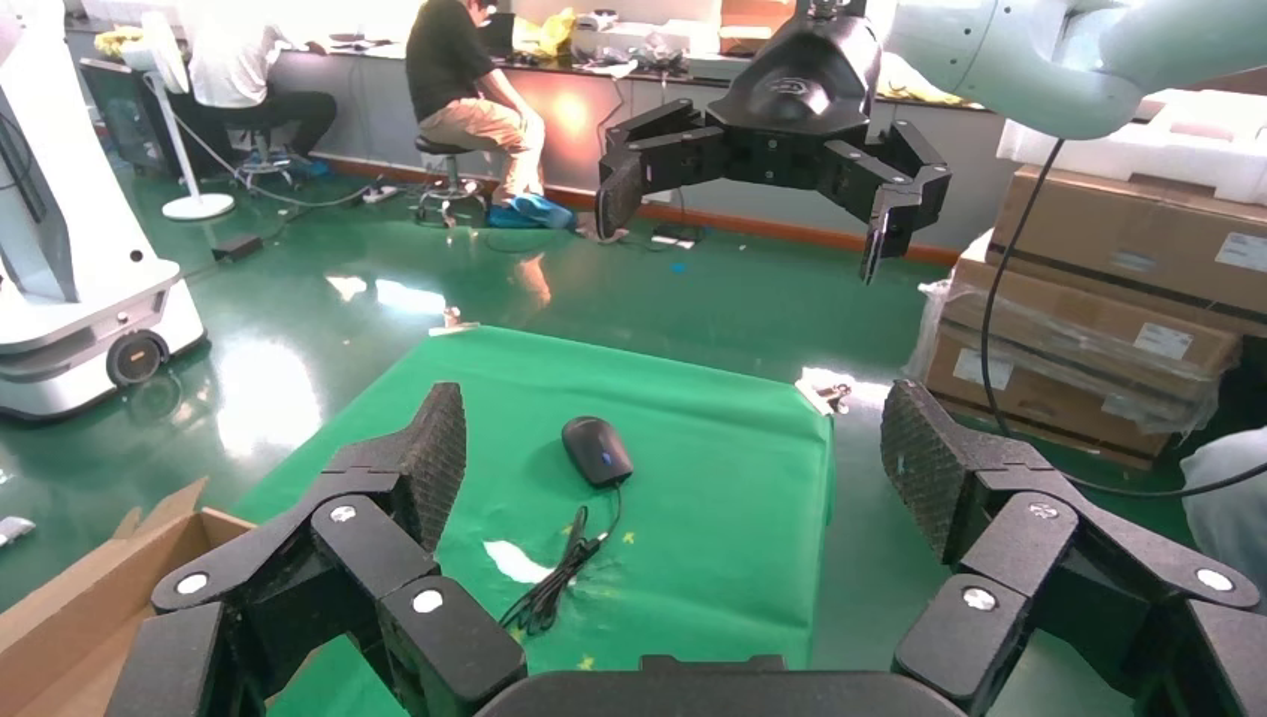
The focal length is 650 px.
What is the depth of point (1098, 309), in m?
1.681
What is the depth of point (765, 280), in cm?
288.4
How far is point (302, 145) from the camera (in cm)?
384.0
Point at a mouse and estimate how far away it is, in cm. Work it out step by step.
Pixel: (598, 447)
Endpoints: (571, 463), (622, 440)
Span in pixels = sqrt((622 - 571)^2 + (463 - 440)^2) = 56 px
Actual span ≈ 6.2 cm
Distance = focal length * actual span / span in pixels = 650 * 6.2 / 56 = 72.0 cm
